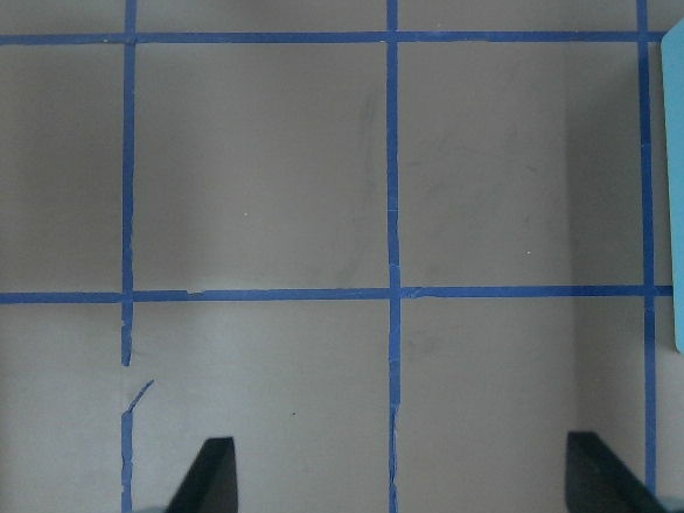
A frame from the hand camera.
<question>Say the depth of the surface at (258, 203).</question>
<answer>Roughly 19.9in.</answer>
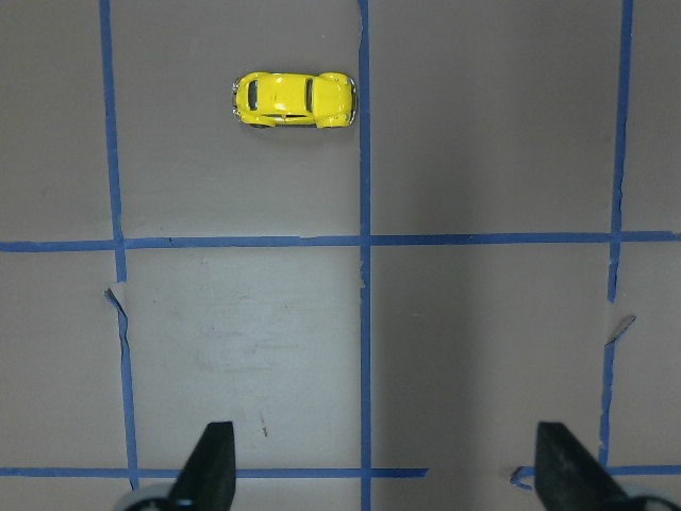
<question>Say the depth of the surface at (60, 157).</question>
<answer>Roughly 18.7in.</answer>
